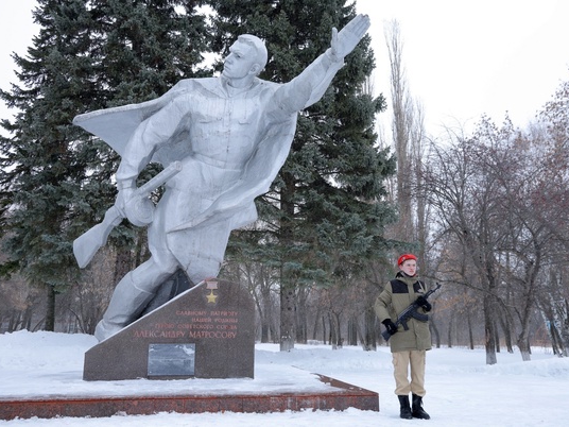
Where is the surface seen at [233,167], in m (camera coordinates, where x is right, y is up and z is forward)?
(-0.52, 0.47, 5.10)

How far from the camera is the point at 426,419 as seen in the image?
3736 millimetres

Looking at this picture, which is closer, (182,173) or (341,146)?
(182,173)

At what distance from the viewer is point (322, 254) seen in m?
11.9

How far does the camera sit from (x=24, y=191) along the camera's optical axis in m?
11.9

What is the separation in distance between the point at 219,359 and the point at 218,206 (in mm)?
1440

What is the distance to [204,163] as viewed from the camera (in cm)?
506

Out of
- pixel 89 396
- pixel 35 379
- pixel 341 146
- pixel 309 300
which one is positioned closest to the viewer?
pixel 89 396

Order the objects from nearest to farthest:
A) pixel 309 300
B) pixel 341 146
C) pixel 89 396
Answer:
pixel 89 396 → pixel 341 146 → pixel 309 300

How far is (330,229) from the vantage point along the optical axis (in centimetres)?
1199

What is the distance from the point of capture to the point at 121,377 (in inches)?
175

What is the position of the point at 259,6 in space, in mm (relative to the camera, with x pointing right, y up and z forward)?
(-638, 5275, 12834)

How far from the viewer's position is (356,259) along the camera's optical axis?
1364 cm

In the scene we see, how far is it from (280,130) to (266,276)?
20.5 m

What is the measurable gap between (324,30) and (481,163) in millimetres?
5400

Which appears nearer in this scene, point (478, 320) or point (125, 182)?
point (125, 182)

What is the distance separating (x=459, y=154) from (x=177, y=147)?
10.5 m

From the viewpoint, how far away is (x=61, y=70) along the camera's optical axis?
12.6 metres

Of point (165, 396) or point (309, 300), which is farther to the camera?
point (309, 300)

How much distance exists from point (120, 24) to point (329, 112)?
5.69m

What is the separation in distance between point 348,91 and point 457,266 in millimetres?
8218

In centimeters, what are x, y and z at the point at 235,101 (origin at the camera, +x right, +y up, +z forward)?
(-50, 113, 509)

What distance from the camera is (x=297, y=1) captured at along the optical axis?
43.3 feet
